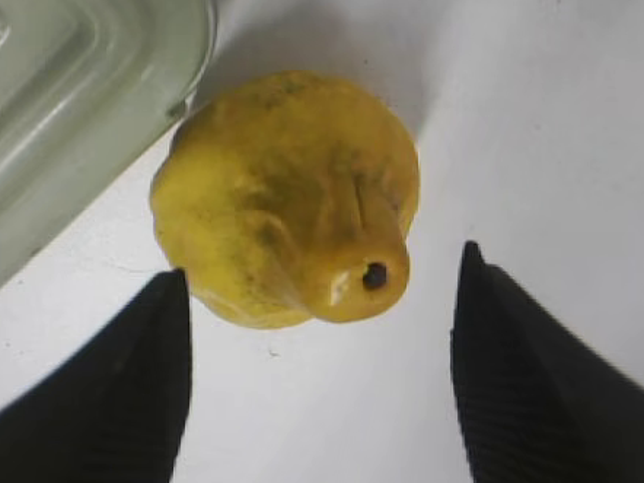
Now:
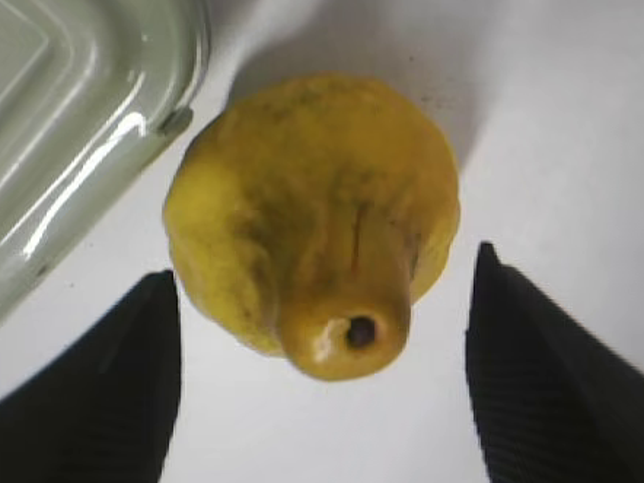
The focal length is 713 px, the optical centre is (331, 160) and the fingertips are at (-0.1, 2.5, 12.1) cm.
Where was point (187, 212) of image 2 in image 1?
[185, 190]
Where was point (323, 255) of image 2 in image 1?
[335, 215]
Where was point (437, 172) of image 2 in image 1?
[405, 155]
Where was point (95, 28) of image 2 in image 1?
[122, 16]
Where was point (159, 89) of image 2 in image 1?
[176, 74]
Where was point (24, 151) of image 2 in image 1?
[36, 128]
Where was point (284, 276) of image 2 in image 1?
[304, 233]
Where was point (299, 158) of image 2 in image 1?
[295, 139]
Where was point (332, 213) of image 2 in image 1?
[334, 183]
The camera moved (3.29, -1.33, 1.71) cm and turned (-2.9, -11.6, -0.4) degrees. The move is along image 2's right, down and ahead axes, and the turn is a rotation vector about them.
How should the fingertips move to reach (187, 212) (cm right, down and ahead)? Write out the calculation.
Same point in image 1: (185, 190)
Lens distortion: small
Without the rotation = (185, 190) rotated by (2.9, 11.6, 0.4) degrees = (331, 153)
Shift in x = 331 - 187 = 144 px
Pixels from centre = 331 - 331 = 0 px
Depth = (focal length × move right - pixels from centre × move ahead) / shift = (713 × 3.29 - 0 × 1.71) / 144 = (2345.77 - 0) / 144 = 2345.77 / 144 = 16.3 cm
Right of the camera = (x - centre x) × depth / focal length = (187 - 331) × 16.3 / 713 = -3.3 cm
Down from the camera = (y - centre y) × depth / focal length = (212 - 160) × 16.3 / 713 = 1.2 cm
From the fingertips = (right, down, depth) - fingertips = (-3.3, 1.2, 16.3) - (-0.1, 2.5, 12.1) = (-3.2, -1.3, 4.2) cm
Is that point where the fingertips would close? no
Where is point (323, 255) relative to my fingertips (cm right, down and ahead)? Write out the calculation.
Same point in image 1: (335, 215)
Lens distortion: small
Without the rotation = (335, 215) rotated by (2.9, 11.6, 0.4) degrees = (481, 180)
Shift in x = 481 - 323 = 158 px
Pixels from centre = 481 - 331 = 150 px
Depth = (focal length × move right - pixels from centre × move ahead) / shift = (713 × 3.29 - 150 × 1.71) / 158 = (2345.77 - 256.5) / 158 = 2089.27 / 158 = 13.2 cm
Right of the camera = (x - centre x) × depth / focal length = (323 - 331) × 13.2 / 713 = -0.1 cm
Down from the camera = (y - centre y) × depth / focal length = (255 - 160) × 13.2 / 713 = 1.8 cm
From the fingertips = (right, down, depth) - fingertips = (-0.1, 1.8, 13.2) - (-0.1, 2.5, 12.1) = (0.0, -0.7, 1.1) cm
Is that point where the fingertips would close? maybe
